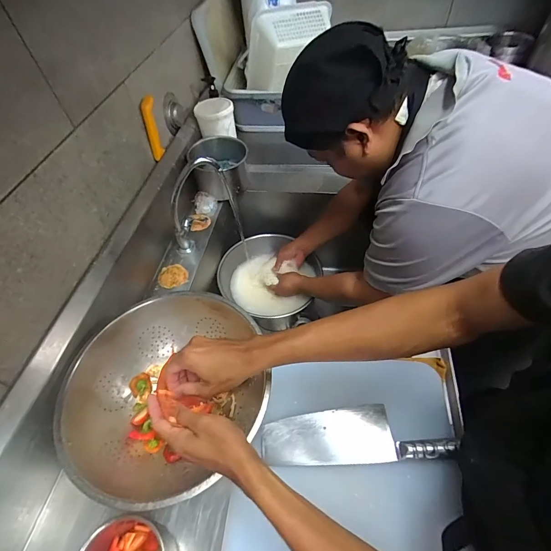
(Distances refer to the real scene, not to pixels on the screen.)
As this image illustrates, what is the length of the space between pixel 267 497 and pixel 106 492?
23.7 centimetres

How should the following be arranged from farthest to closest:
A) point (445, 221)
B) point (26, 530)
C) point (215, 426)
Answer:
point (26, 530) > point (445, 221) > point (215, 426)

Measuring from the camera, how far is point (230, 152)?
0.99 metres

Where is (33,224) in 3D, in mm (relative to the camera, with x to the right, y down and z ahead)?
(-383, -81, 503)

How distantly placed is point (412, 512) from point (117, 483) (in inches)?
16.91

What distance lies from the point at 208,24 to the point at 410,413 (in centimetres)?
126.9

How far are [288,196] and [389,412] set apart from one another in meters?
0.68

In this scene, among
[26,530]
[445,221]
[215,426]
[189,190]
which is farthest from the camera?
[189,190]

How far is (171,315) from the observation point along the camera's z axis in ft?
2.04

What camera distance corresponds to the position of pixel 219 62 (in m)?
1.15

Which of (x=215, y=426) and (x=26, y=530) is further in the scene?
(x=26, y=530)

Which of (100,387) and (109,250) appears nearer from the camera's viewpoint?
(100,387)

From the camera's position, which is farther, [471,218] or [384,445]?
[384,445]

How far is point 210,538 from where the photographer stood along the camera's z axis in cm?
48.6

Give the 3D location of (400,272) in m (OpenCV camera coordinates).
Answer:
(0.218, -0.004, 0.553)

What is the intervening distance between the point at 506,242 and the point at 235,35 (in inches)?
46.58

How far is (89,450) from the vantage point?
49.0 cm

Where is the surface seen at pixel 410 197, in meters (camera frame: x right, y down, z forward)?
(0.199, -0.115, 0.469)

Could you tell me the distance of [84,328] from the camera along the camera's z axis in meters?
0.67

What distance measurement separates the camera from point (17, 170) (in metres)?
0.48

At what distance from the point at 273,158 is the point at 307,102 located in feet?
1.77

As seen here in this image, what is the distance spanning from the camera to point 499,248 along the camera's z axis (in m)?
0.49

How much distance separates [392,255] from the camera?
53.8 centimetres
